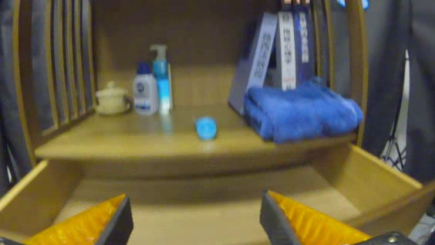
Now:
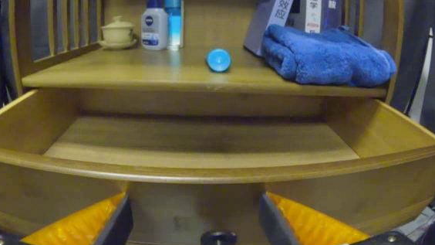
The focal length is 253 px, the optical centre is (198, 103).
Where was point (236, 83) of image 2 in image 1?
[223, 150]
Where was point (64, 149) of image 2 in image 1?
[74, 209]
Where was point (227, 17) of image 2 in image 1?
[210, 75]
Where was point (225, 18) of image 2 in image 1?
[209, 76]
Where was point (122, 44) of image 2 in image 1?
[117, 110]
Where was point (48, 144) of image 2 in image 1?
[62, 205]
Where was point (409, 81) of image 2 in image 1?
[390, 105]
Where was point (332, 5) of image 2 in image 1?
[304, 58]
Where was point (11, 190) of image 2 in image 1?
out of view
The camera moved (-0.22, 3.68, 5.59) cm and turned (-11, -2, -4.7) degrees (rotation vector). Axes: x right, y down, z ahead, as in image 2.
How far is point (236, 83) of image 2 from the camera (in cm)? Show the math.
Match in image 1: (223, 150)
Lens distortion: too large to triangulate
Estimated depth: about 29.5 cm
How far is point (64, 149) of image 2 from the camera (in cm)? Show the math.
Match in image 1: (74, 209)
Lens distortion: too large to triangulate
Estimated depth: about 32.9 cm
